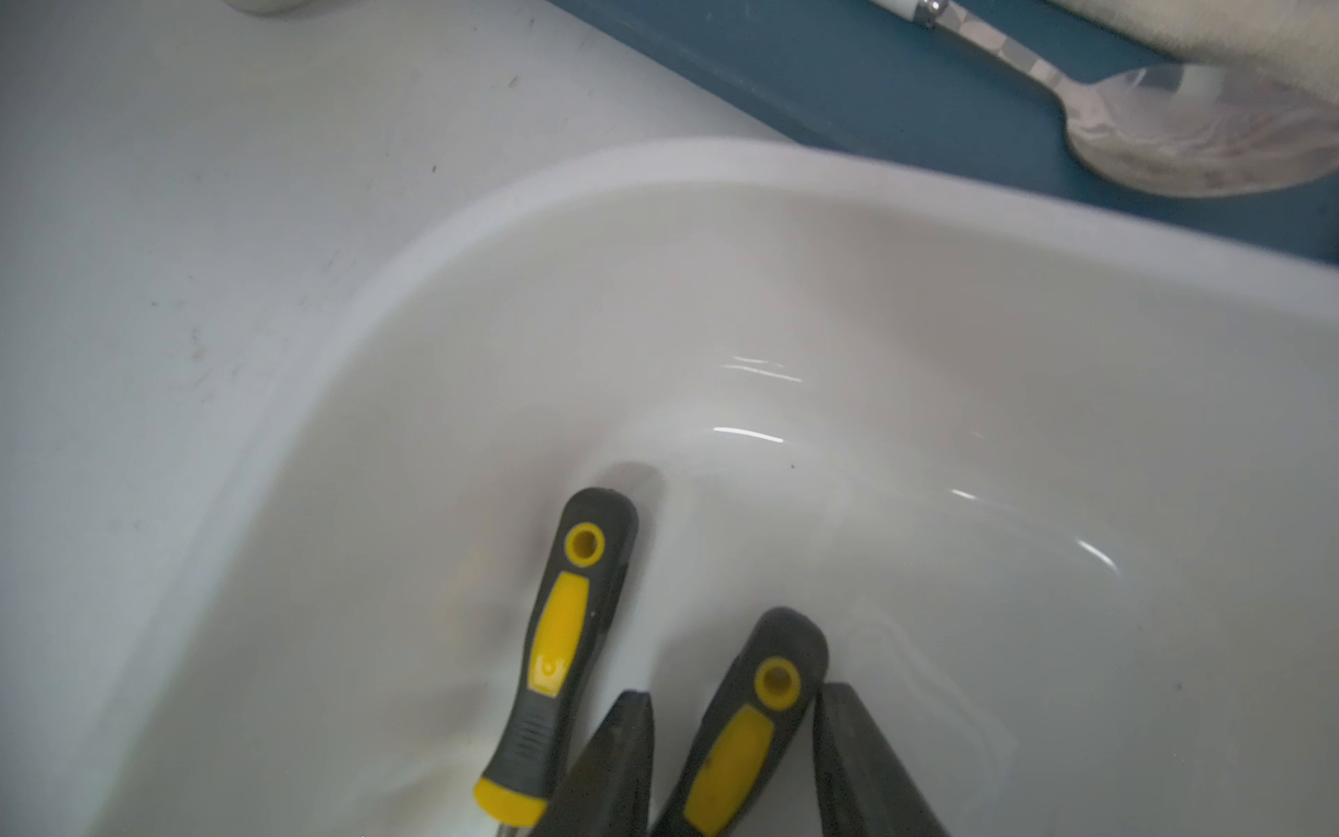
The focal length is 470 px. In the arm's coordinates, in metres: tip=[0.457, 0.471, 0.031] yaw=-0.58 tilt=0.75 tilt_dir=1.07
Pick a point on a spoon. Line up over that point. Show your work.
Spoon: at (1194, 138)
Spot straight below the gripper: (720, 705)
Gap right in the image ≈ 0.107 m
Gap up in the image ≈ 0.113 m
Image right, in the arm's axes = (cos(yaw), sin(yaw)) = (cos(-0.58), sin(-0.58)) = (0.836, -0.548)
Image up, in the arm's axes = (-sin(yaw), cos(yaw)) = (0.548, 0.836)
Move = gap right × image right + gap up × image up = 0.107 × (0.836, -0.548) + 0.113 × (0.548, 0.836) = (0.151, 0.036) m
Target = tip + move = (0.457, 0.471) + (0.151, 0.036) = (0.608, 0.507) m
Length of the move = √(0.151² + 0.036²) = 0.155 m
Lined up before moving (within 0.02 m)? 0.155 ≥ 0.02, so no
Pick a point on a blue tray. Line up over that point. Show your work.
Blue tray: at (869, 79)
Spot straight below the gripper: (720, 705)
Gap right in the image ≈ 0.040 m
Gap up in the image ≈ 0.145 m
Image right, in the arm's axes = (cos(yaw), sin(yaw)) = (cos(-0.58), sin(-0.58)) = (0.836, -0.548)
Image up, in the arm's axes = (-sin(yaw), cos(yaw)) = (0.548, 0.836)
Move = gap right × image right + gap up × image up = 0.040 × (0.836, -0.548) + 0.145 × (0.548, 0.836) = (0.113, 0.099) m
Target = tip + move = (0.457, 0.471) + (0.113, 0.099) = (0.570, 0.570) m
Length of the move = √(0.113² + 0.099²) = 0.150 m
Lined up before moving (within 0.02 m)? 0.150 ≥ 0.02, so no
